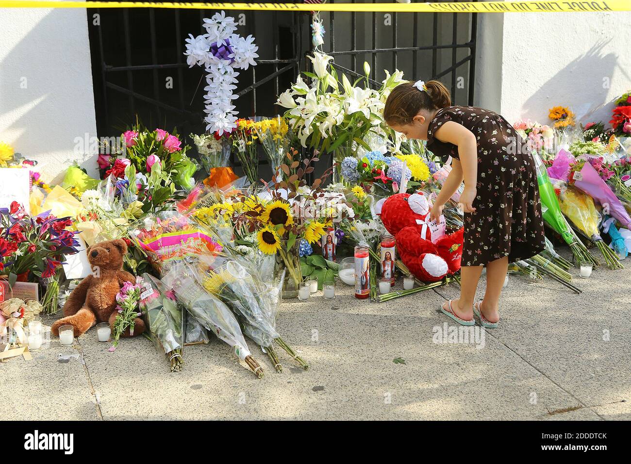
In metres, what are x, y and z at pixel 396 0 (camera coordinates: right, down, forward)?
(0.73, -2.08, 5.82)

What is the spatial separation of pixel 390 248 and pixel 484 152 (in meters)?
0.99

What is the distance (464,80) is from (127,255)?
4638mm

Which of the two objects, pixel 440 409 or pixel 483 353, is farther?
pixel 483 353

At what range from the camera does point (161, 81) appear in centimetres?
708

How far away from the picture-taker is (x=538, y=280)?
414 cm

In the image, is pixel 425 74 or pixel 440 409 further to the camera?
pixel 425 74

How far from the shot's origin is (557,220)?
4.50m

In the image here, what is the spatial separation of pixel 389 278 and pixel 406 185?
0.70 meters

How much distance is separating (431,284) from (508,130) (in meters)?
1.14

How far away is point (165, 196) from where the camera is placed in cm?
439

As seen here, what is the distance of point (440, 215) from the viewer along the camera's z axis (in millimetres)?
3881

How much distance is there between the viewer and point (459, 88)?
22.1 ft

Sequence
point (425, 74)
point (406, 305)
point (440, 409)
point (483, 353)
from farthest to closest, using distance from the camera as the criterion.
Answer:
point (425, 74)
point (406, 305)
point (483, 353)
point (440, 409)

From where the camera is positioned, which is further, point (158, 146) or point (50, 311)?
point (158, 146)

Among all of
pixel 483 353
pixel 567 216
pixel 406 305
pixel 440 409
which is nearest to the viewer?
pixel 440 409

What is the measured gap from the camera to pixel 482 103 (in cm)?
630

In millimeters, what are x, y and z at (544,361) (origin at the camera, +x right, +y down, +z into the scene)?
(1094, 621, 3090)

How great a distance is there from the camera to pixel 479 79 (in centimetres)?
626

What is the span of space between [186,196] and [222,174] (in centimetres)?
35

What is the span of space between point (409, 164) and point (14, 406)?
2.85 meters

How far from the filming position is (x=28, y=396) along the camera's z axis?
2842mm

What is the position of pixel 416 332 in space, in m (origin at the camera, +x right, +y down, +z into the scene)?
(0.54, 0.53, 3.44)
